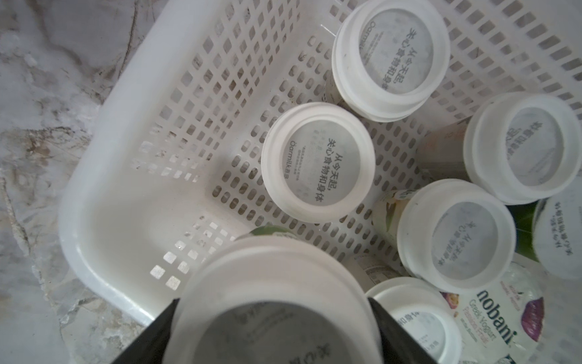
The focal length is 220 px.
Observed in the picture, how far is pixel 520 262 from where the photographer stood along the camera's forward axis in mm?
188

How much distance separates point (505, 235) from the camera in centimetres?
15.4

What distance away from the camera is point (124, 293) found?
0.335 feet

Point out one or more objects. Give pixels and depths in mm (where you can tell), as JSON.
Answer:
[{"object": "white basket", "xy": [74, 232], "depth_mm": 95}, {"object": "yogurt cup", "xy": [272, 312]}, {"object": "Chobani cup", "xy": [500, 328], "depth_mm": 187}]

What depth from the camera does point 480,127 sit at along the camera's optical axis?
160 mm

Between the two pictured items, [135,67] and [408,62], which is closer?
[135,67]

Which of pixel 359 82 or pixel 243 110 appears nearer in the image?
pixel 359 82

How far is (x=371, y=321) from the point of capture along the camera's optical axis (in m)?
0.075

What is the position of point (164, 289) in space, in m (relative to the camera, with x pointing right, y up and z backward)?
(-0.064, -0.051, -0.109)

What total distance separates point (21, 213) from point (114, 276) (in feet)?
0.585

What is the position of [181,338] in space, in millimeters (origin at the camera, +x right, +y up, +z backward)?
(-32, -43, -64)

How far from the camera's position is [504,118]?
153 mm

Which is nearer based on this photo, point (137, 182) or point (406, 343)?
point (406, 343)

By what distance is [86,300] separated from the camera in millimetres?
195

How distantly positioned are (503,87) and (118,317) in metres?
0.374

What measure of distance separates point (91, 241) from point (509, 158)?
257 millimetres

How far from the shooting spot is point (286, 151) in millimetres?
133

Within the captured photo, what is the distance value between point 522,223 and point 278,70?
0.224 meters
